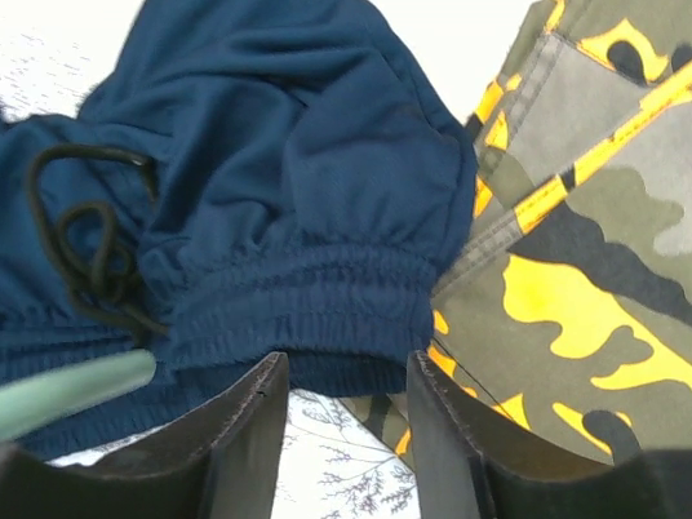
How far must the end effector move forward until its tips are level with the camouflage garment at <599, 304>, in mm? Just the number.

52

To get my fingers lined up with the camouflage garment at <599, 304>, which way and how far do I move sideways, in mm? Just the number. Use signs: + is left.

-104

